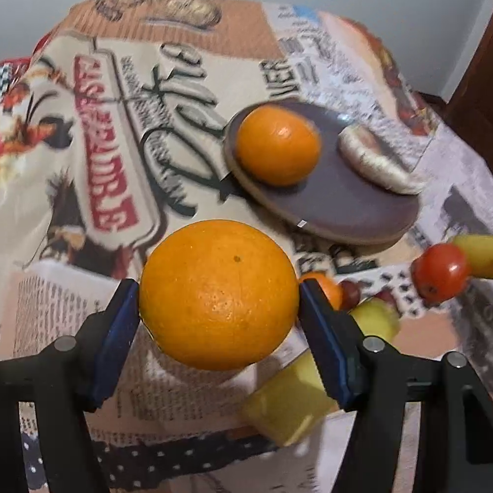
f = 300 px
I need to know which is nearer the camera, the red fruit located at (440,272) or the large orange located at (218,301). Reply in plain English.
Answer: Out of the red fruit located at (440,272) and the large orange located at (218,301), closest to the camera is the large orange.
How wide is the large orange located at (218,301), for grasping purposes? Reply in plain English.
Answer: For the large orange located at (218,301), the width is 5.7 cm.
